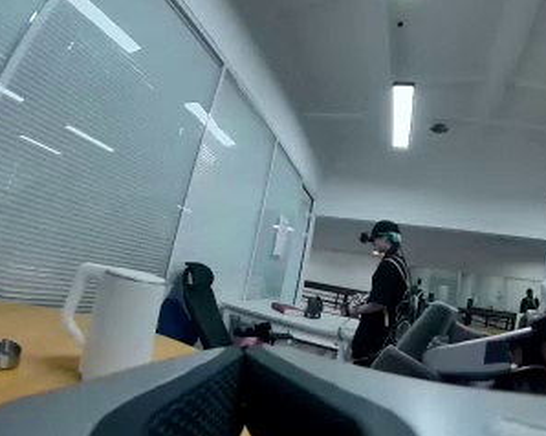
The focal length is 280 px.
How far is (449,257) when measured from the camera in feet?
14.448

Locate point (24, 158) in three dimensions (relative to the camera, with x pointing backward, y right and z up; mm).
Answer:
(-723, -839, 203)

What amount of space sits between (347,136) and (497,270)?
11.684ft

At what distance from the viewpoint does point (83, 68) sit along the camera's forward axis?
33.73 inches

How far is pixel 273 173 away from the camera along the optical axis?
271.5 cm

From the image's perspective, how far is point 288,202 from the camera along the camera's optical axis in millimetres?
3203

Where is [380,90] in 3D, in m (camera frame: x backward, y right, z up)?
(-3.155, 1.340, 1.564)

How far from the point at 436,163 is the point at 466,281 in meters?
2.213

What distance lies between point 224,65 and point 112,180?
3.685ft

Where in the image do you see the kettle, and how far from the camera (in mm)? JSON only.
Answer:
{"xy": [121, 321], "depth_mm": 464}

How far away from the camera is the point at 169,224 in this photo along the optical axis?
144.9cm

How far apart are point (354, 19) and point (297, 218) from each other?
2.385 metres

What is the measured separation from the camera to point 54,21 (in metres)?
0.692

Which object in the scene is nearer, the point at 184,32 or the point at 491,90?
the point at 184,32

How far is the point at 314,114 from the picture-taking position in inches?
137.83

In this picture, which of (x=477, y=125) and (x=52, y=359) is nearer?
(x=52, y=359)

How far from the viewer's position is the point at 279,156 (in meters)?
2.812

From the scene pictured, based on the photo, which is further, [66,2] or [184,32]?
[184,32]
